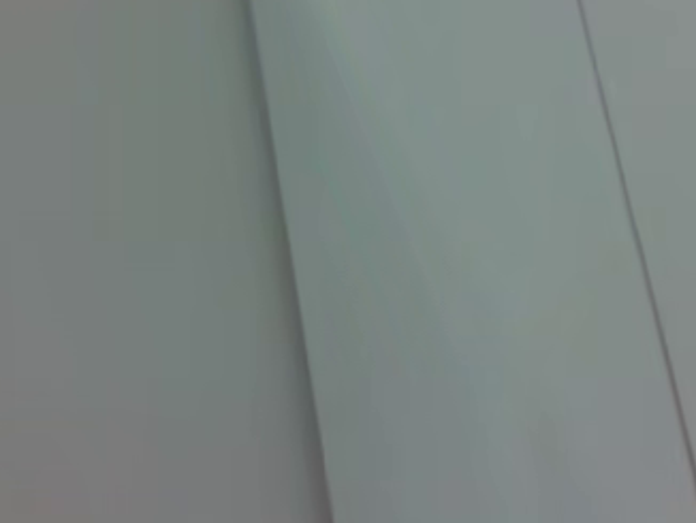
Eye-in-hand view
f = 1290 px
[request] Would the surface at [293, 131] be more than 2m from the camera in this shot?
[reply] nope
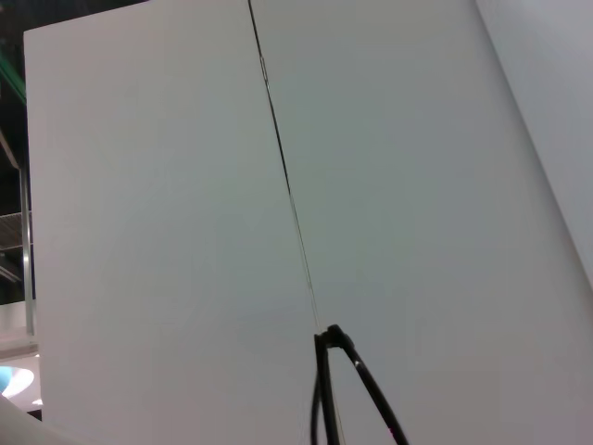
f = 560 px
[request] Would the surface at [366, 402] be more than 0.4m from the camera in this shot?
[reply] yep
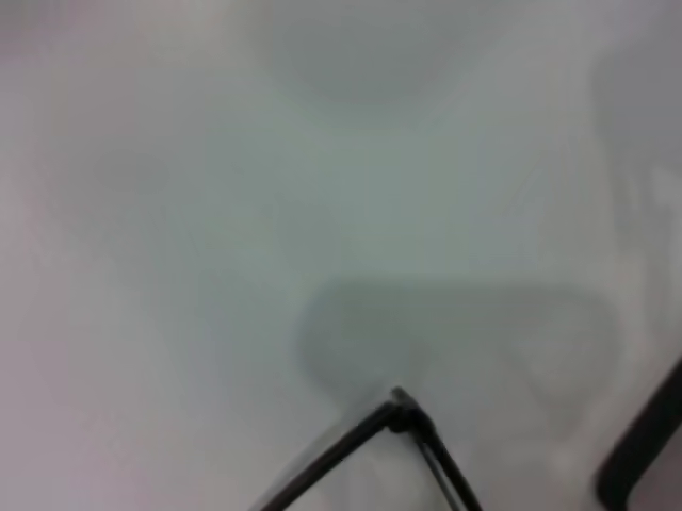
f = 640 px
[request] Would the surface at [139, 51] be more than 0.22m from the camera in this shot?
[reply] nope
